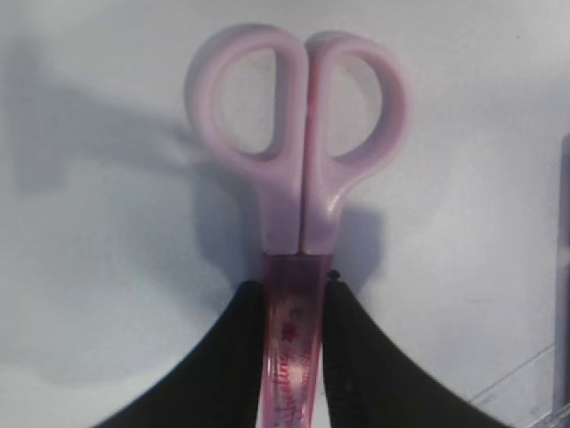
The pink scissors at (298, 156) has a depth from the camera of 10.7 centimeters.
From where the picture was taken, the spot at (407, 388) is about 7.2 centimeters away.
From the pink scissors at (298, 156) to the spot at (433, 150) it is 3.7 centimeters.
